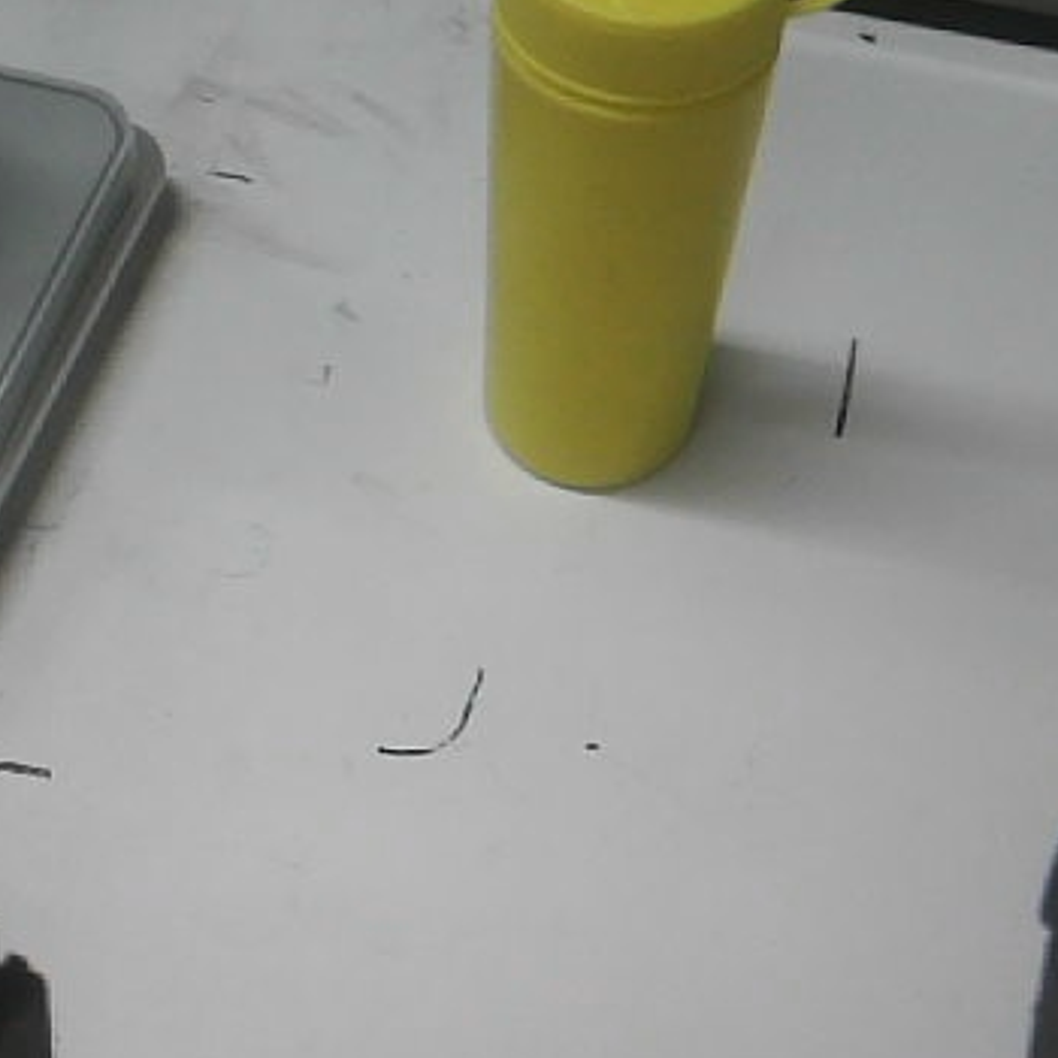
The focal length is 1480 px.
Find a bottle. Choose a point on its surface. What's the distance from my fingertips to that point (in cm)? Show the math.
Where the fingertips would meet: at (539, 1014), depth: about 11.7 cm
Bottle: at (636, 22), depth: about 28.9 cm
Ahead = object depth - fingertip depth = 28.9 - 11.7 = 17.2 cm
Right of the fingertips: about 2.3 cm
Down from the fingertips: about -14.5 cm
Distance = sqrt(ahead^2 + right^2 + down^2) = sqrt(17.2^2 + 2.3^2 + (-14.5)^2) = 22.6 cm
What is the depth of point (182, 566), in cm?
41.6
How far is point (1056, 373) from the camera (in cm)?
45.8
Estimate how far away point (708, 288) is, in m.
0.373
